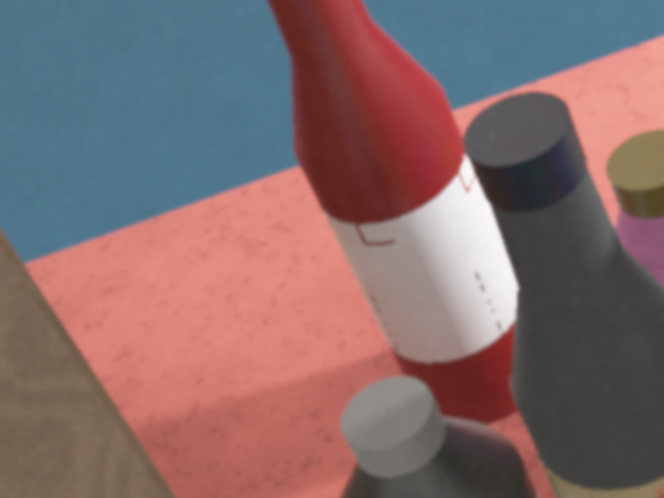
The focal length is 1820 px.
What's the distance from my viewpoint to the spot at [32, 228]? -> Approximately 212.8 cm.
Between the spot at [467, 251] and the spot at [571, 474], which is further from where the shot was taken? -> The spot at [467, 251].
which of the spot at [596, 492] and the spot at [510, 405] does the camera see from farther away -> The spot at [510, 405].
how far away is the spot at [362, 235] from the camera in this shot -> Approximately 67.3 cm.
From this vantage point, how far off is the spot at [151, 421]? -> Approximately 81.1 cm.
